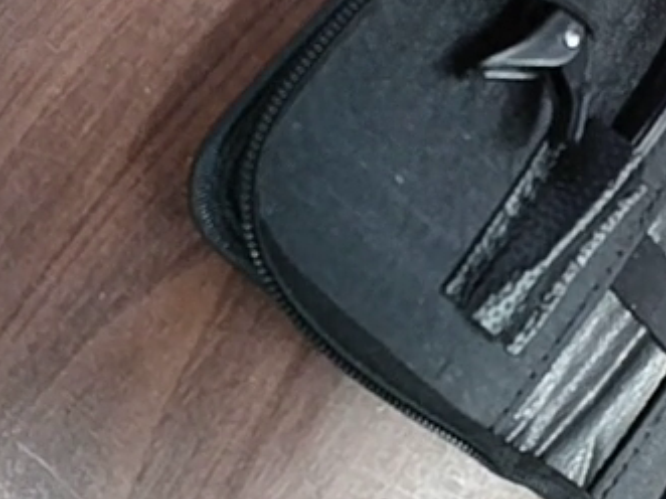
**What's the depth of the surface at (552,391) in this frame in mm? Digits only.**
160

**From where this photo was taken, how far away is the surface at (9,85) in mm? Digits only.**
144

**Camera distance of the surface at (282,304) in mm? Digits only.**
145

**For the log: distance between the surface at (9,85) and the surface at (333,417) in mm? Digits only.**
109

